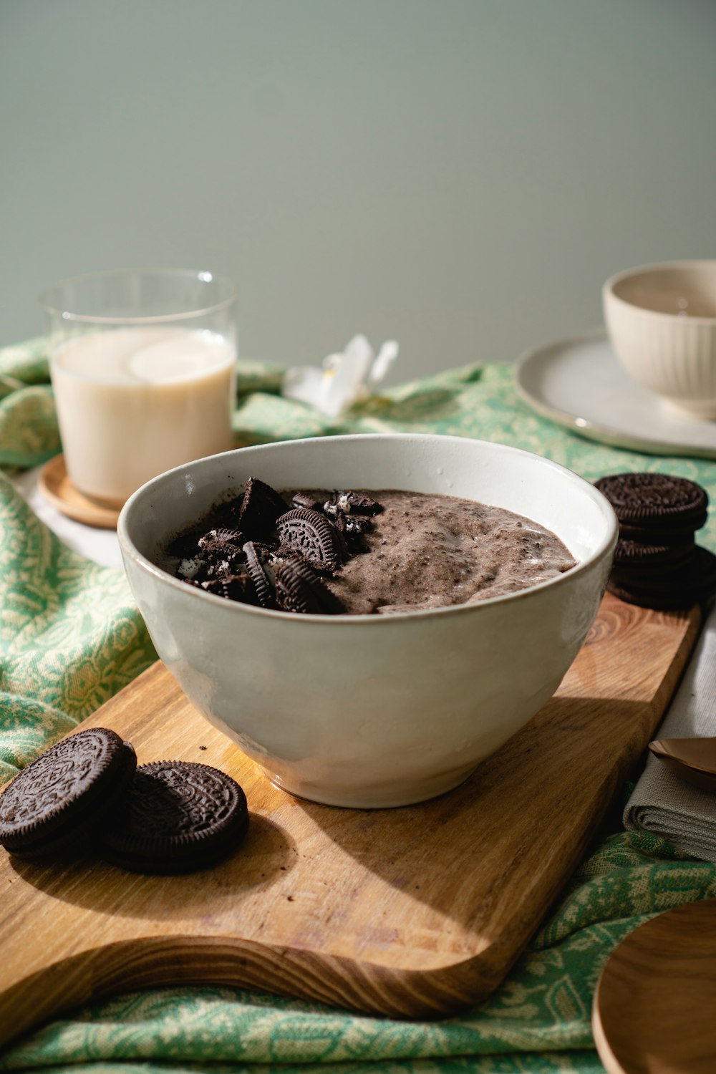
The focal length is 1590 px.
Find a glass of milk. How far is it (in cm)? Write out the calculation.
Pixel: (141, 374)
Opposite edges: (111, 502), (165, 268)
Size in pixels = √((165 - 111)² + (502 - 268)²) = 240 px
True size ≈ 11.1 cm
Distance from the camera = focal length × true size / size in pixels = 1590 × 11.1 / 240 = 73.5 cm
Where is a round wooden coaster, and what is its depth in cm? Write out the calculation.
Pixel: (73, 497)
Opposite edges: (41, 470), (115, 528)
Size in pixels = √((115 - 41)² + (528 - 470)²) = 94 px
True size ≈ 4.4 cm
Distance from the camera = focal length × true size / size in pixels = 1590 × 4.4 / 94 = 74.4 cm
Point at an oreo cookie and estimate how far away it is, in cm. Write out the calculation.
Pixel: (176, 820)
Opposite edges: (98, 848), (245, 795)
Size in pixels = √((245 - 98)² + (848 - 795)²) = 156 px
True size ≈ 4.2 cm
Distance from the camera = focal length × true size / size in pixels = 1590 × 4.2 / 156 = 42.8 cm
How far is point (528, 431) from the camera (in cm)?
76.3
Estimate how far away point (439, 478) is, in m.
0.519
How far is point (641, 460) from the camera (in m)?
0.716
